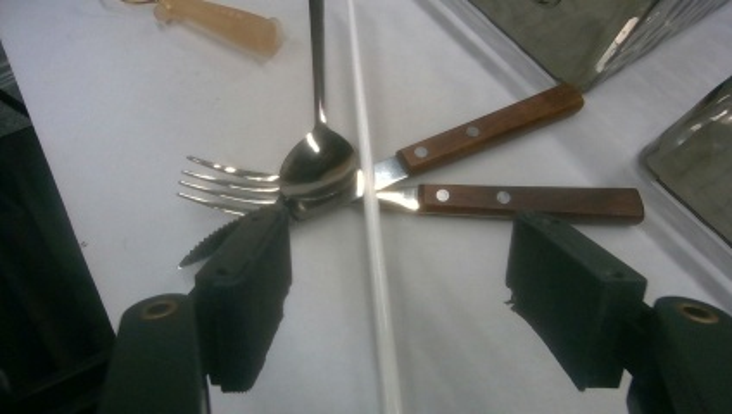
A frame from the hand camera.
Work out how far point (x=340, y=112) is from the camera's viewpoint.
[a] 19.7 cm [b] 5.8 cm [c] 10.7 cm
[a] 19.7 cm
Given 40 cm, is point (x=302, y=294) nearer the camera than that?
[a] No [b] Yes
[b] Yes
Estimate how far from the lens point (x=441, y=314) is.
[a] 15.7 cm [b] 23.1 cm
[a] 15.7 cm
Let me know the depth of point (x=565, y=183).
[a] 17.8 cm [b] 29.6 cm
[a] 17.8 cm
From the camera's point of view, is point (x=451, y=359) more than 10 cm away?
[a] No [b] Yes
[b] Yes
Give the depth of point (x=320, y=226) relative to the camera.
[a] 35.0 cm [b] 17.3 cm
[b] 17.3 cm
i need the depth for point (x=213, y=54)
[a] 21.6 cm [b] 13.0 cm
[a] 21.6 cm
